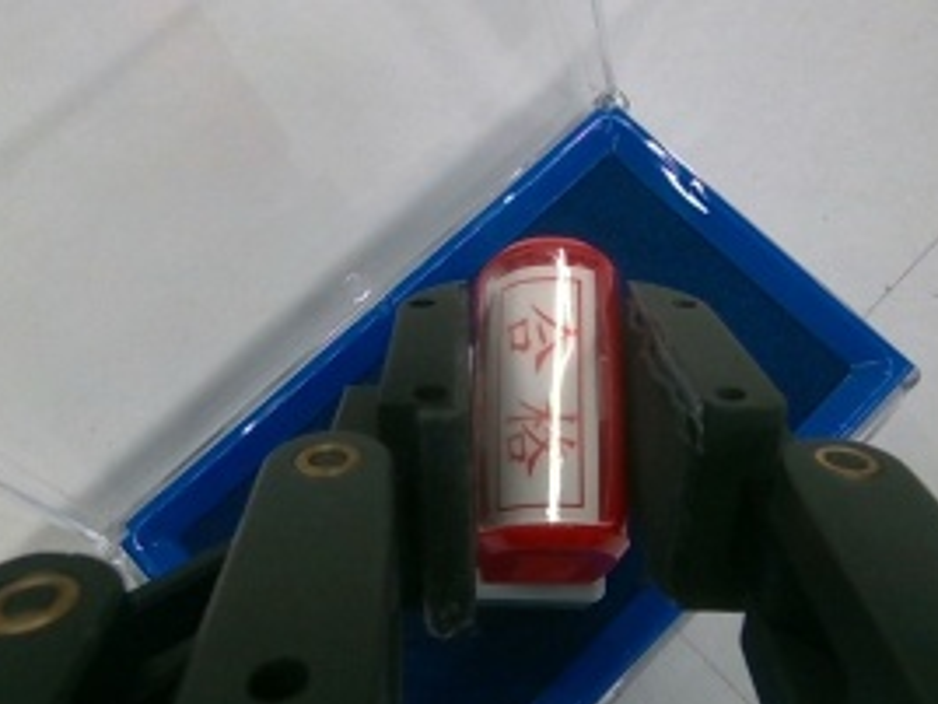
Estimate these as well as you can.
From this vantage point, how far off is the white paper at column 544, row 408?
4.3 in
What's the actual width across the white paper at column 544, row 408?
0.6 in
